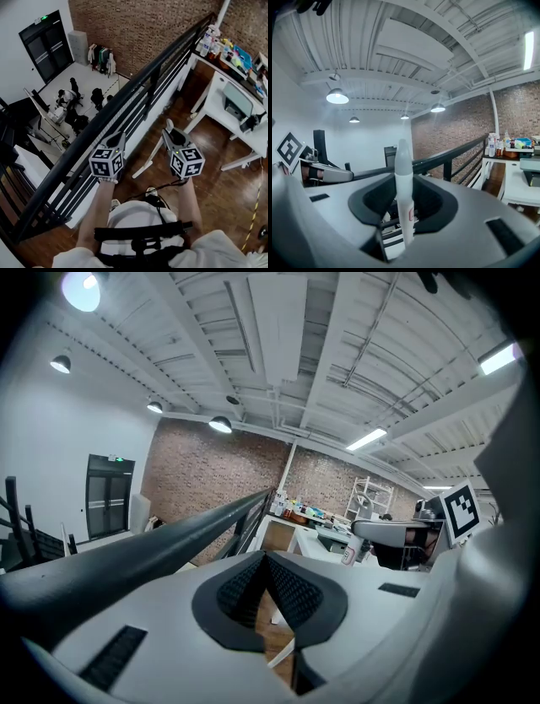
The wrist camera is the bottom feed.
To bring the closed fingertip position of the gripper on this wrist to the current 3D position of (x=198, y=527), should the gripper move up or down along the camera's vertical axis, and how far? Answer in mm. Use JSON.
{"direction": "down", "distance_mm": 30}

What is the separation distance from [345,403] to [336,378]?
667 mm

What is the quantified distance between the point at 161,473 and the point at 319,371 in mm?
5487

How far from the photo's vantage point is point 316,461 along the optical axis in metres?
3.594

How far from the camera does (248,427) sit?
373.9cm

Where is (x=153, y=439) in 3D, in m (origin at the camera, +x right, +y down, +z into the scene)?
(-4.645, -1.856, 4.013)

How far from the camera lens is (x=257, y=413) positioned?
3715 mm

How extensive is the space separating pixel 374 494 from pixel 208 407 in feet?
20.735

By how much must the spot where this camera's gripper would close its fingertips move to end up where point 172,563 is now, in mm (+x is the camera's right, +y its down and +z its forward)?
(-150, 65, 35)

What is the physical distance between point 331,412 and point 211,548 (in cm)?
522.1

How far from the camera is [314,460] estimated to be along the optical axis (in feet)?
11.815

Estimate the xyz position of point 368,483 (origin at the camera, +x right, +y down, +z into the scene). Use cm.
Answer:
(271.3, -3.4, 288.8)

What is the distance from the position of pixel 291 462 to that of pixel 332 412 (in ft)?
5.664

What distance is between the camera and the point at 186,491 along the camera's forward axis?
387.9cm

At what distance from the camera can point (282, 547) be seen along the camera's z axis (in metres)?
2.220

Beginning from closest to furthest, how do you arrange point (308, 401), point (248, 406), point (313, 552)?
1. point (313, 552)
2. point (308, 401)
3. point (248, 406)

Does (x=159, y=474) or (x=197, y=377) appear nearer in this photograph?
(x=197, y=377)

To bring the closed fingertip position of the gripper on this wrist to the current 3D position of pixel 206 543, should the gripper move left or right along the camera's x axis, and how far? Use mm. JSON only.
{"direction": "left", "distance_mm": 142}

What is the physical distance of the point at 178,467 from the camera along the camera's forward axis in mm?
3919

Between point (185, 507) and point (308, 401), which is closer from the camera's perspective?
point (308, 401)

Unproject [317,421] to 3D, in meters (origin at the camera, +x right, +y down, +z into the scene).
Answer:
(1.335, -1.672, 3.038)

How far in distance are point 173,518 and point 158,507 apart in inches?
33.78

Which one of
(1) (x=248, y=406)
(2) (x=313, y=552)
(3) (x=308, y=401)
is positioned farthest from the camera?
(1) (x=248, y=406)

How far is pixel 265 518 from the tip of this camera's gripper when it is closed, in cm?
140.2

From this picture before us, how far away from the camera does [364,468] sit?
3.465 metres

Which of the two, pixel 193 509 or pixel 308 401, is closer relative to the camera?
pixel 308 401

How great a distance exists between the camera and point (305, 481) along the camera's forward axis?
3.605 m
